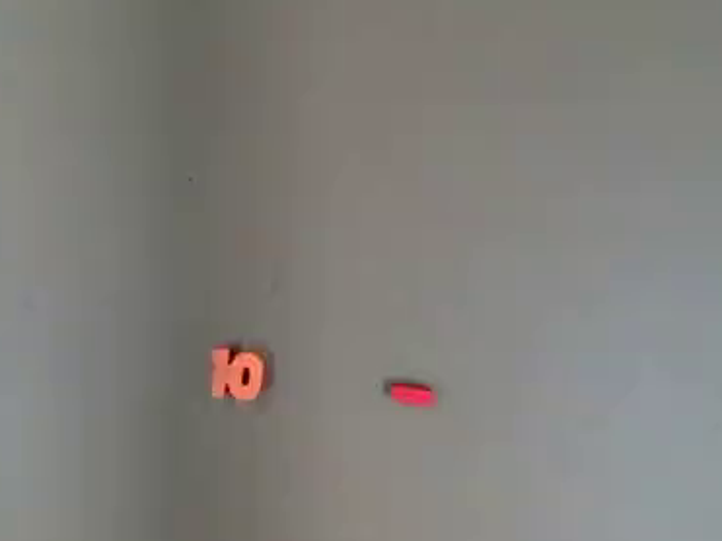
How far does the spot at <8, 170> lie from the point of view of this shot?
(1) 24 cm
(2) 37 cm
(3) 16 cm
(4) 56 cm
(4) 56 cm
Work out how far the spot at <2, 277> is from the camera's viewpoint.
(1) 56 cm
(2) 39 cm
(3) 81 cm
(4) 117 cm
(1) 56 cm
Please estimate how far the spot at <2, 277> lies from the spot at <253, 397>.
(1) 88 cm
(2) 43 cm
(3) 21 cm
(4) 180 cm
(3) 21 cm
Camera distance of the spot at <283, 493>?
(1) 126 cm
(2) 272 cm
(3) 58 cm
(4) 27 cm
(3) 58 cm
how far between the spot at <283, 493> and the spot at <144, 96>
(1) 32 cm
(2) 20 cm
(1) 32 cm
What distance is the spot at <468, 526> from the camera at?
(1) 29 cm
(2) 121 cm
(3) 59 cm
(3) 59 cm
